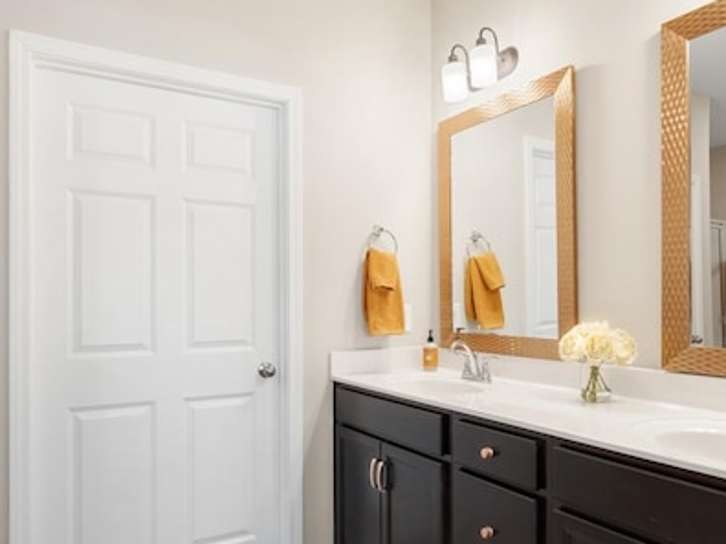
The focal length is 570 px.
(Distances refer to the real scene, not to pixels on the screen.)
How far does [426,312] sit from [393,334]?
278 mm

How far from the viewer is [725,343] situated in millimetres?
1633

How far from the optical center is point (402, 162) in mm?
2686

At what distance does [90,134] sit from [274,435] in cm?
135

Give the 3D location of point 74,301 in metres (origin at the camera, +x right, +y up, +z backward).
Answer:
(-1.02, -0.11, -2.00)

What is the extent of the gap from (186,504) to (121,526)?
0.24m

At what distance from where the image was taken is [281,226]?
238 centimetres

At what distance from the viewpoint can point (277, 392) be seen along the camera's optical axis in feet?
7.74

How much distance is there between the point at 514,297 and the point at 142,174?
152 cm

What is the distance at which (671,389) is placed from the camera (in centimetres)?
173

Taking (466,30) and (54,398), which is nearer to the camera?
(54,398)

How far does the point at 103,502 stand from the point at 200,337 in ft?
2.24

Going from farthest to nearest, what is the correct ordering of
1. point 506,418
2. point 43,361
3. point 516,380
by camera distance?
point 516,380, point 43,361, point 506,418

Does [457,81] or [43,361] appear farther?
[457,81]

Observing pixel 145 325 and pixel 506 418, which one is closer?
pixel 506 418

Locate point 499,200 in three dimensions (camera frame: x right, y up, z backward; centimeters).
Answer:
(57, 29, -239)

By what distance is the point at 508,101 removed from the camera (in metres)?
2.33

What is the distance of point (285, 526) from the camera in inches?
90.6

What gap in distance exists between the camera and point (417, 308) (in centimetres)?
268

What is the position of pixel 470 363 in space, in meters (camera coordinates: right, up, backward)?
(0.44, -0.38, -2.36)

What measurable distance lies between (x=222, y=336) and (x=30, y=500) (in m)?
0.85

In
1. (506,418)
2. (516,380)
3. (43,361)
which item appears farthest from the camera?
(516,380)

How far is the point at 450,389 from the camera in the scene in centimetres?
223
